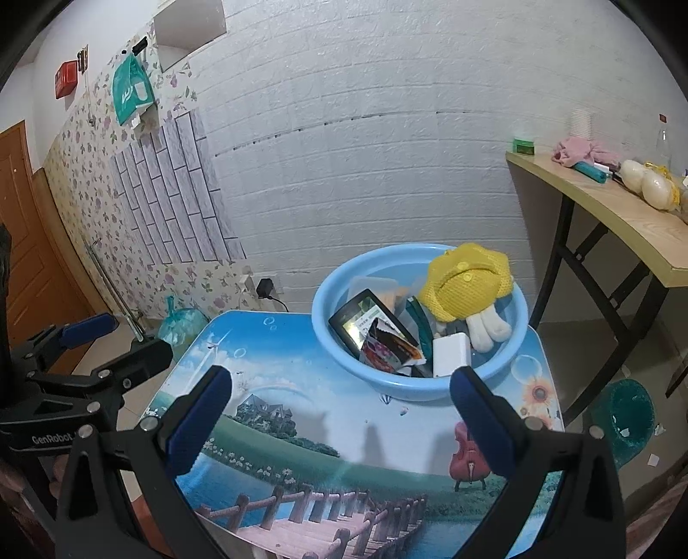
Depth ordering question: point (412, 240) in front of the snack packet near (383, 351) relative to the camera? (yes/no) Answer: no
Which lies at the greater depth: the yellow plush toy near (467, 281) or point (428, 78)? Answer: I think point (428, 78).
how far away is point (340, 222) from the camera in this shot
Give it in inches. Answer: Its depth is about 31.2in.
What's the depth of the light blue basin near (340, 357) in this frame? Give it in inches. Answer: I'd estimate 9.4in.
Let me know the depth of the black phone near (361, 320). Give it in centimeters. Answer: Maybe 28.4cm.
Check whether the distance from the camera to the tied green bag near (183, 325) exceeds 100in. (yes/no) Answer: no
